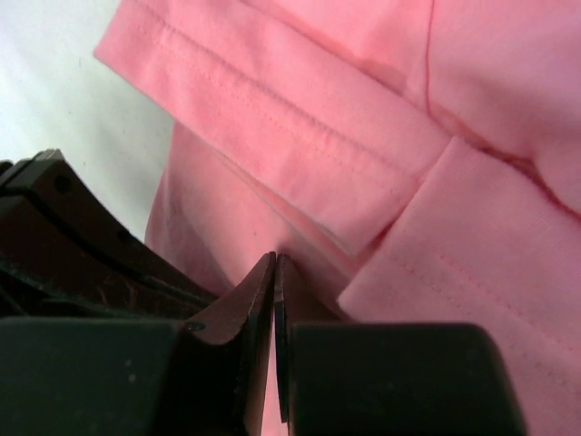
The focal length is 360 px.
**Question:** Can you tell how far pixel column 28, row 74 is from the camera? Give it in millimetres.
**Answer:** 366 millimetres

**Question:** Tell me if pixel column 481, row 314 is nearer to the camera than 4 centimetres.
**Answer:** no

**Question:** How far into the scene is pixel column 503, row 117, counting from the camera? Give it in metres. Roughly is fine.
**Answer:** 0.09 metres

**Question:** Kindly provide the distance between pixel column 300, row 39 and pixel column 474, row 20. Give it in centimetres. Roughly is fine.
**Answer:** 6 centimetres

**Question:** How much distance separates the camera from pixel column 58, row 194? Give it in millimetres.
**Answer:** 136 millimetres

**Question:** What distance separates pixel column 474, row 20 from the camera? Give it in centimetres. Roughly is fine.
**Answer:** 9 centimetres

